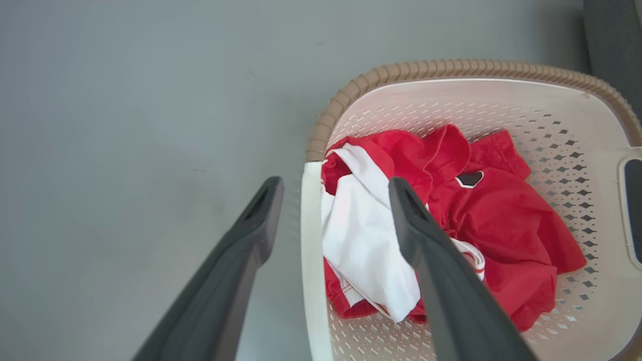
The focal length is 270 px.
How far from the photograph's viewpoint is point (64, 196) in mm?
272

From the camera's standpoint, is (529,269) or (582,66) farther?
(582,66)

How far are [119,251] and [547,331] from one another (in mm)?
415

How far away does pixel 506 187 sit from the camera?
240 millimetres

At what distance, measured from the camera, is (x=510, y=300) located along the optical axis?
21.3 centimetres

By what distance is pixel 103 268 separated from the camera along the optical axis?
10.67 inches

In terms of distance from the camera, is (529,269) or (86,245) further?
(86,245)

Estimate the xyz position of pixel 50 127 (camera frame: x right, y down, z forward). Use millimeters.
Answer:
(-289, -56, 272)

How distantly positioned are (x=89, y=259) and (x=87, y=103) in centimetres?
16.4

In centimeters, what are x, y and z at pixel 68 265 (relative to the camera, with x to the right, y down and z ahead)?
(-26.1, 8.8, 26.9)

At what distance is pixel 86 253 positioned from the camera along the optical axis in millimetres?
271

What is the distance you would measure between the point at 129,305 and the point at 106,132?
0.585ft

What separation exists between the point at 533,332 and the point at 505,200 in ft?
0.394

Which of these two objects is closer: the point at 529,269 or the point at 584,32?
the point at 529,269

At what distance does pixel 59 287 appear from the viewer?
0.265 metres

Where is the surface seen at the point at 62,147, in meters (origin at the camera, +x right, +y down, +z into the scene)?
(-0.274, -0.035, 0.273)

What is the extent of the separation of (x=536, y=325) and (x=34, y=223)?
0.504 metres

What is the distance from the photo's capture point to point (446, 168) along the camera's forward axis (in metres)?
0.236

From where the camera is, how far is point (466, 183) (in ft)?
0.809

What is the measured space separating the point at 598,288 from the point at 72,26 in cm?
58.4

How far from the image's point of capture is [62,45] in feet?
0.904
